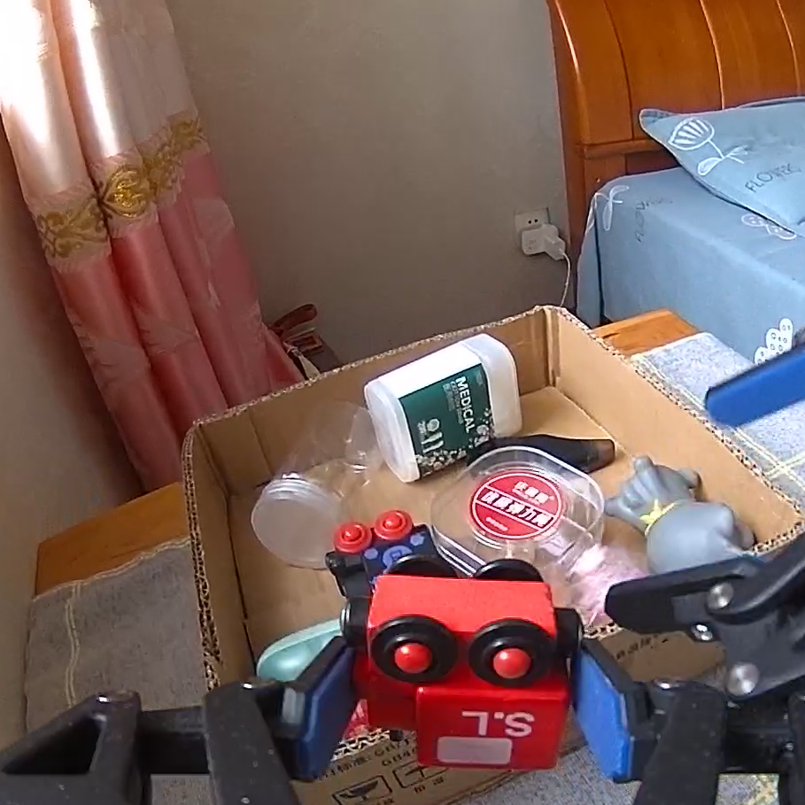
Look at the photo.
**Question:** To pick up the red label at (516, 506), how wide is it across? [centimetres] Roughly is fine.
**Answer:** Roughly 5 cm.

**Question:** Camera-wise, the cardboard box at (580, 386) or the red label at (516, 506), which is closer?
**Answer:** The red label sits closer.

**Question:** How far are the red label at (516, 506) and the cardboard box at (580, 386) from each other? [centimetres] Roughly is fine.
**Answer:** Close to 15 cm.

